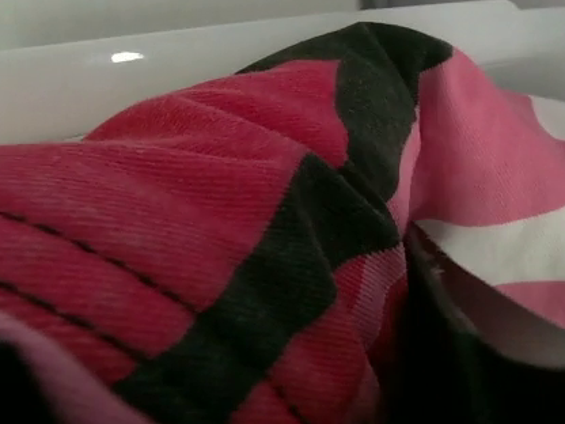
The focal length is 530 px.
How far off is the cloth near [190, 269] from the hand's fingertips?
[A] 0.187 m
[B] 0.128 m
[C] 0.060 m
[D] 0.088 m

D

